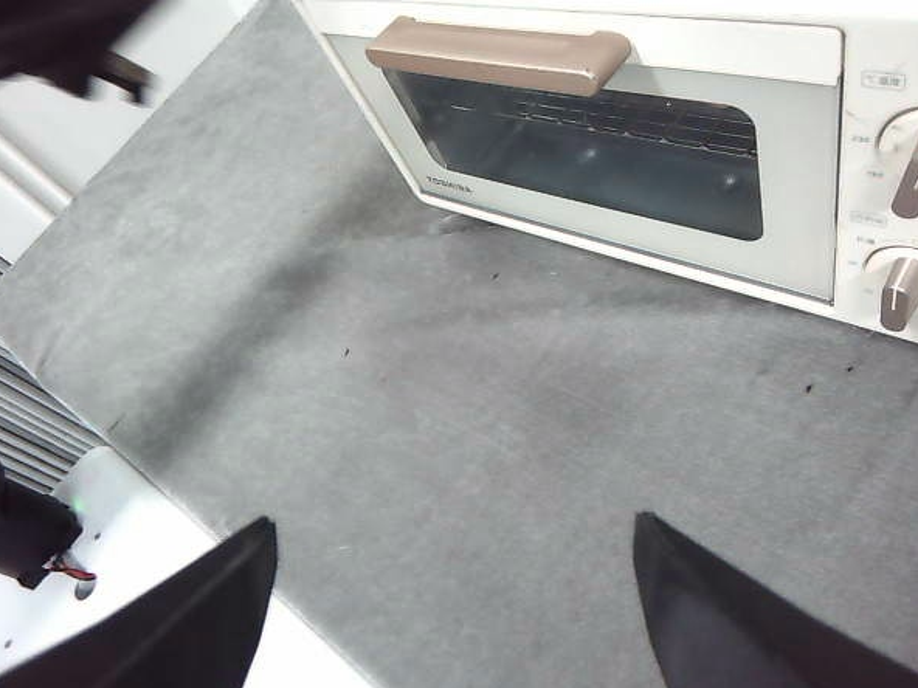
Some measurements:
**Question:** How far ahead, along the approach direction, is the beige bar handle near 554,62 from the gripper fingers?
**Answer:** Looks like 21.5 centimetres.

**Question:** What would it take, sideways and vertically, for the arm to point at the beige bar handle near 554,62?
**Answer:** 4.2 centimetres right and 8.6 centimetres up.

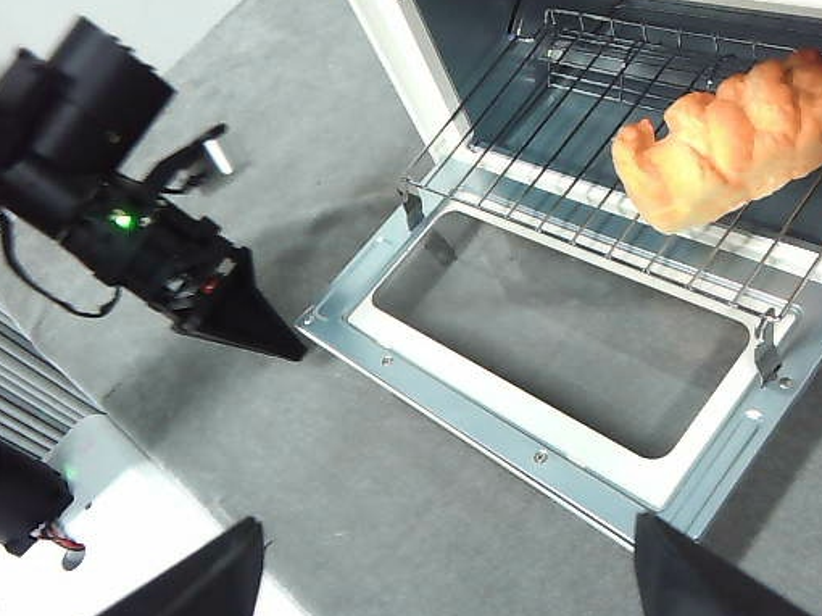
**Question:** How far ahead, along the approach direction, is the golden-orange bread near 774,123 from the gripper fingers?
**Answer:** Looks like 23.1 centimetres.

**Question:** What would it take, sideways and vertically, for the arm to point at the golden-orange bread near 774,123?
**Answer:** 14.4 centimetres right and 5.5 centimetres up.

